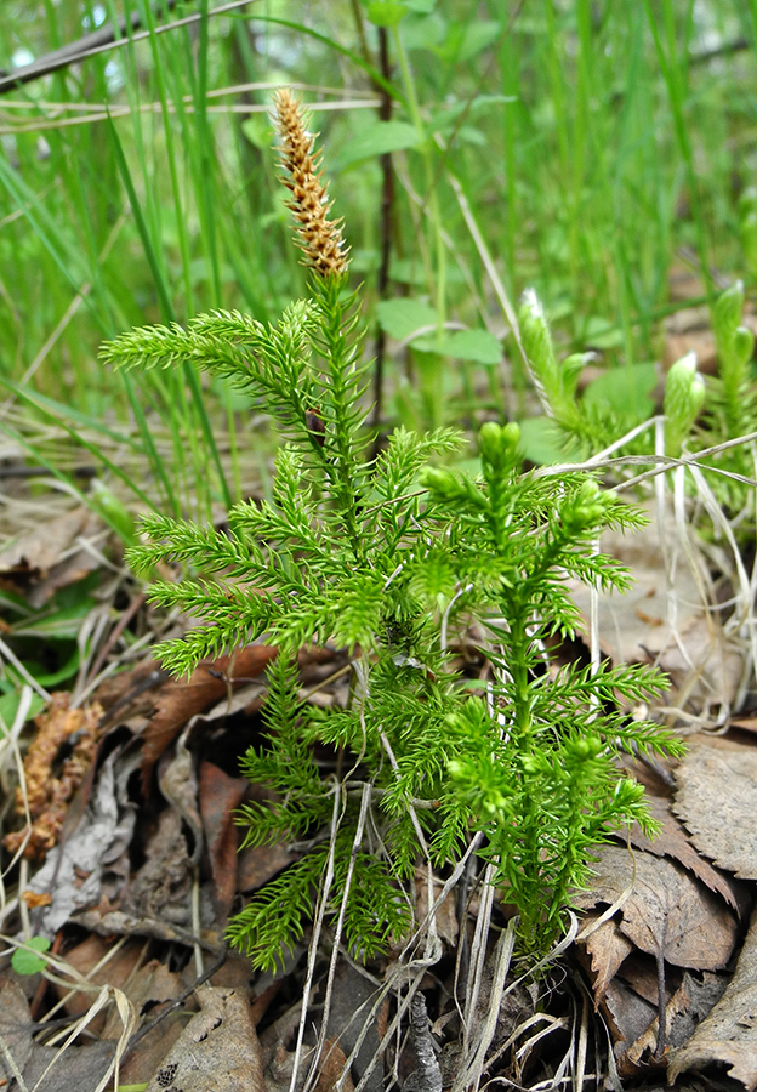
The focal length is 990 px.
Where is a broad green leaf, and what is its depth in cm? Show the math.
Position in the image: (464, 346)
Edges: (413, 342), (500, 350)
Size in pixels = sqrt((500 - 413)^2 + (350 - 342)^2) = 87 px
True size ≈ 2.5 cm
Depth = focal length * true size / size in pixels = 990 * 2.5 / 87 = 28.4 cm
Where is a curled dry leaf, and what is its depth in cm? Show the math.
Position in the image: (664, 909)
Edges: (597, 864), (729, 954)
Size in pixels = sqrt((729 - 597)^2 + (954 - 864)^2) = 160 px
True size ≈ 3.0 cm
Depth = focal length * true size / size in pixels = 990 * 3.0 / 160 = 18.6 cm
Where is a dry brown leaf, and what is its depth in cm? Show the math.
Position in the image: (221, 830)
Edges: (216, 766), (225, 920)
Size in pixels = sqrt((225 - 216)^2 + (920 - 766)^2) = 154 px
True size ≈ 3.5 cm
Depth = focal length * true size / size in pixels = 990 * 3.5 / 154 = 22.5 cm
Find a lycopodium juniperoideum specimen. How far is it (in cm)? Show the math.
Position in the image: (400, 626)
Edges: (279, 98), (528, 948)
Size in pixels = sqrt((528 - 279)^2 + (948 - 98)^2) = 886 px
True size ≈ 15.4 cm
Depth = focal length * true size / size in pixels = 990 * 15.4 / 886 = 17.2 cm
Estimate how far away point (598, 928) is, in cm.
17.8
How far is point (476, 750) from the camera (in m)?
0.156
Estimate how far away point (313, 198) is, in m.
0.166
